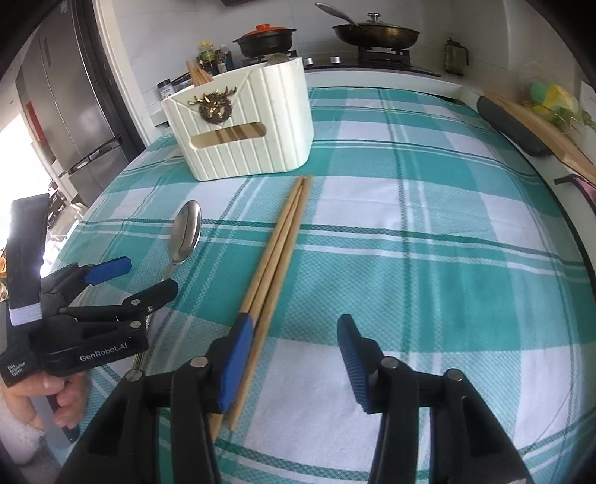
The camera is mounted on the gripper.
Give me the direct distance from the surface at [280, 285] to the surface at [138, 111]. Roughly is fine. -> I'd say 0.85 metres.
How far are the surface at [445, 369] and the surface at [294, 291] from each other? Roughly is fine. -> About 0.11 metres apart.
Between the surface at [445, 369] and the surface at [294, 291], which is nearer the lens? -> Going with the surface at [445, 369].
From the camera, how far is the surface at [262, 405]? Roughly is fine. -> It's 0.11 metres away.
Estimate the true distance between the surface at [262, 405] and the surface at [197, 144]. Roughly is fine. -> Around 0.26 metres.
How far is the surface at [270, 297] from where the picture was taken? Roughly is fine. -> 0.15 metres from the camera.
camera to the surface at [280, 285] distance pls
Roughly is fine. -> Somewhere near 0.16 metres.
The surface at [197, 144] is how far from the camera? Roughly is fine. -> 0.23 metres.
